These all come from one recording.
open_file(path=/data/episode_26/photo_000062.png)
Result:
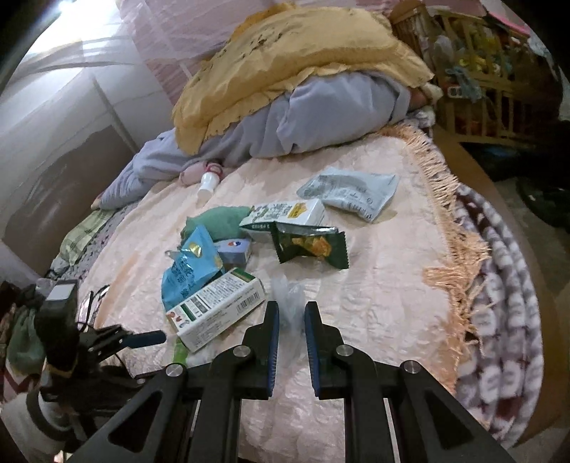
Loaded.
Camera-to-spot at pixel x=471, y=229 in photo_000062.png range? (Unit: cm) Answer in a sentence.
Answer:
Measured from the camera, the spot at pixel x=471, y=229 in photo_000062.png is 16.7 cm away.
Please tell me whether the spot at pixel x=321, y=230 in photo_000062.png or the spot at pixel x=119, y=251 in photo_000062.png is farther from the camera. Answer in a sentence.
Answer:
Of the spot at pixel x=321, y=230 in photo_000062.png and the spot at pixel x=119, y=251 in photo_000062.png, the more remote from the camera is the spot at pixel x=119, y=251 in photo_000062.png.
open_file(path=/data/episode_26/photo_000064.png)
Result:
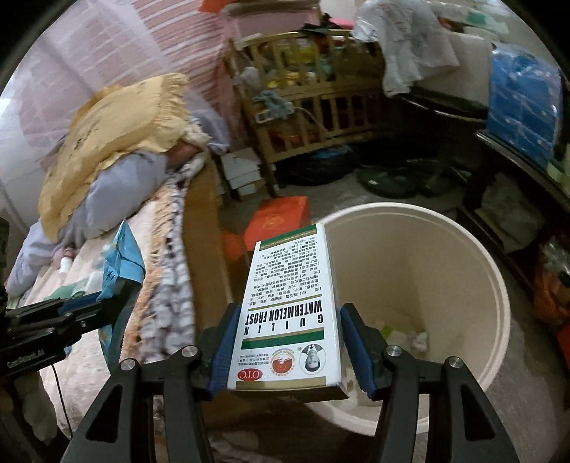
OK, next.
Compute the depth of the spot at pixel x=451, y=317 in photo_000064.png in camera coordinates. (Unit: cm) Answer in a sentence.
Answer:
Along the camera's viewing axis, the spot at pixel x=451, y=317 in photo_000064.png is 24.9 cm out.
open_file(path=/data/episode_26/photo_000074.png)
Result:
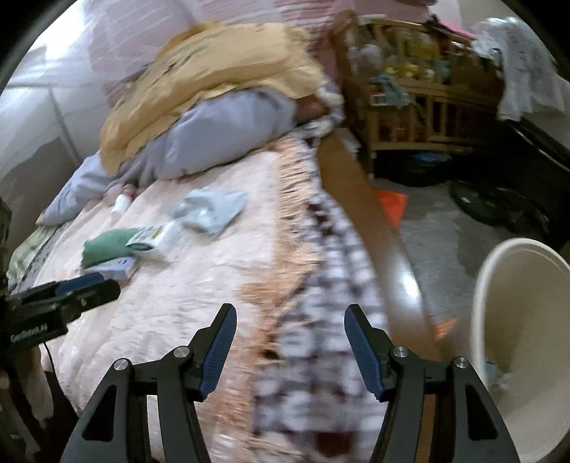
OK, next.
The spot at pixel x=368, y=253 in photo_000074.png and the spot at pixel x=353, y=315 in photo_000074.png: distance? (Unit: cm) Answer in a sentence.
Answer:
The segment joining the spot at pixel x=368, y=253 in photo_000074.png and the spot at pixel x=353, y=315 in photo_000074.png has a length of 10.9 cm.
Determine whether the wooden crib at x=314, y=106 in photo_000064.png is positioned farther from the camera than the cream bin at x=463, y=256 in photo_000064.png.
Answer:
Yes
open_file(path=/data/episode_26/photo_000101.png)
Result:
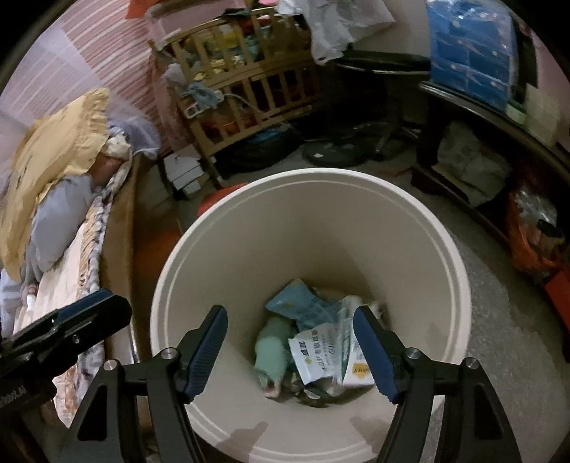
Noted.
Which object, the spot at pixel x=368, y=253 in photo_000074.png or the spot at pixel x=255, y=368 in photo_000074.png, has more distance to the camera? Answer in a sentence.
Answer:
Comparing how far the spot at pixel x=368, y=253 in photo_000074.png and the spot at pixel x=255, y=368 in photo_000074.png are from the camera, the farther is the spot at pixel x=368, y=253 in photo_000074.png.
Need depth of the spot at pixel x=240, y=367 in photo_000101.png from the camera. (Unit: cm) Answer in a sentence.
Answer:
The camera is separated from the spot at pixel x=240, y=367 in photo_000101.png by 25.6 cm.
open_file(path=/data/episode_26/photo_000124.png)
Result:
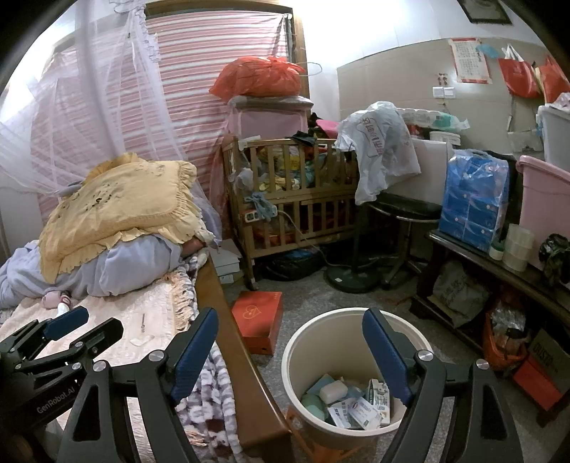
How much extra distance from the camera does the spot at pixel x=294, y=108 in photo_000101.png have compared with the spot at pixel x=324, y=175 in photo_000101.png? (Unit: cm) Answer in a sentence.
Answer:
From the camera, the spot at pixel x=294, y=108 in photo_000101.png is more distant than the spot at pixel x=324, y=175 in photo_000101.png by 72.0 cm.
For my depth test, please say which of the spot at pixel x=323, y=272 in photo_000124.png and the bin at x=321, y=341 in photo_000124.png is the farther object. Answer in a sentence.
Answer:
Of the spot at pixel x=323, y=272 in photo_000124.png and the bin at x=321, y=341 in photo_000124.png, the one sitting further away is the spot at pixel x=323, y=272 in photo_000124.png.
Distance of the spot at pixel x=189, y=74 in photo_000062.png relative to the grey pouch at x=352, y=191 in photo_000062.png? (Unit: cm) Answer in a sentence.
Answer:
The real-world distance between the grey pouch at x=352, y=191 in photo_000062.png and the spot at pixel x=189, y=74 in photo_000062.png is approximately 157.1 cm.
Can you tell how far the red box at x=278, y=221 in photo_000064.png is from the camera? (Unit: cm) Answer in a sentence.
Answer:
The camera's distance to the red box at x=278, y=221 in photo_000064.png comes out to 84.2 cm.
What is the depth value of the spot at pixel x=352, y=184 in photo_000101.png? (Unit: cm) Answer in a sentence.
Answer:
The camera's distance to the spot at pixel x=352, y=184 in photo_000101.png comes out to 21.0 cm.
